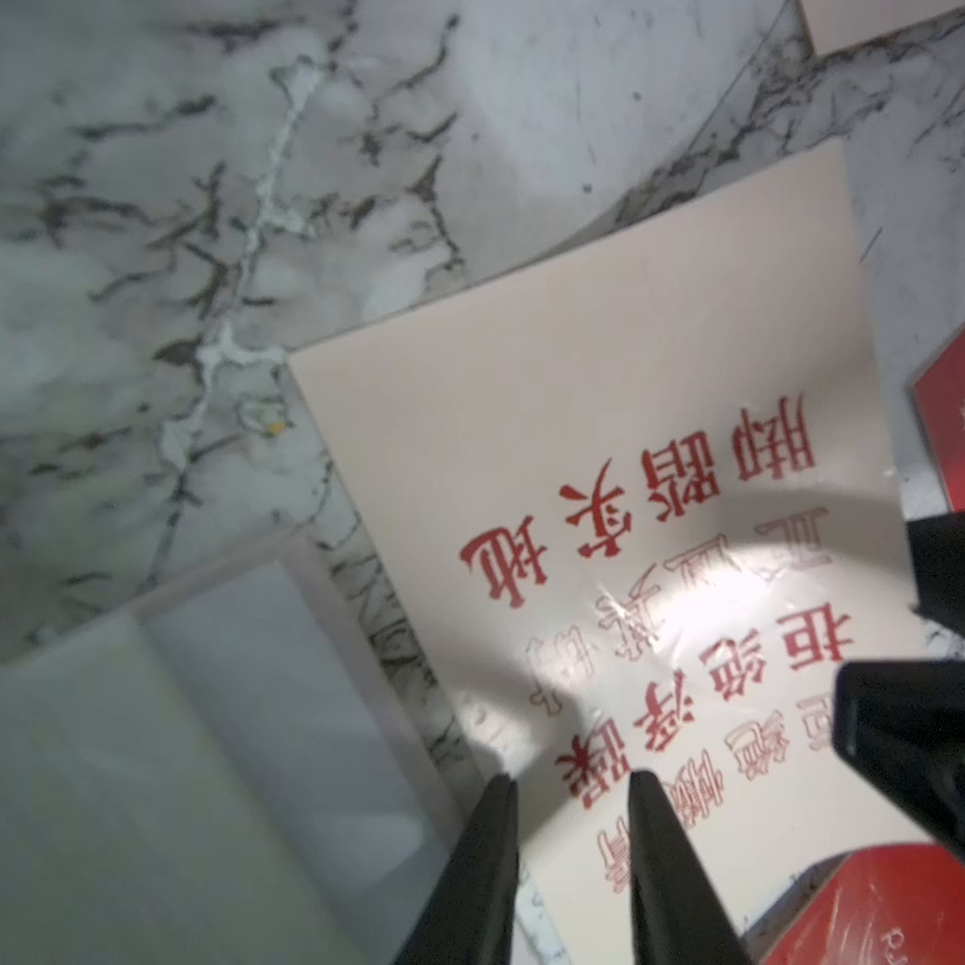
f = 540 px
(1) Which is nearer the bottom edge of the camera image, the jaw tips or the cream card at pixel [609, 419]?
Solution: The jaw tips.
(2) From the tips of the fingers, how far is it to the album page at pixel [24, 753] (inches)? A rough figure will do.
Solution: 3 in.
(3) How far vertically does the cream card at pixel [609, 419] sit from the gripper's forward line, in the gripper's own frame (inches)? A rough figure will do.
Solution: Up 2 in.
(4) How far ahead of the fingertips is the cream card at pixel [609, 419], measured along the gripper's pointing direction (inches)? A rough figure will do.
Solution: 1 in.
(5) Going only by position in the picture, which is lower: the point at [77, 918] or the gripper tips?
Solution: The point at [77, 918].
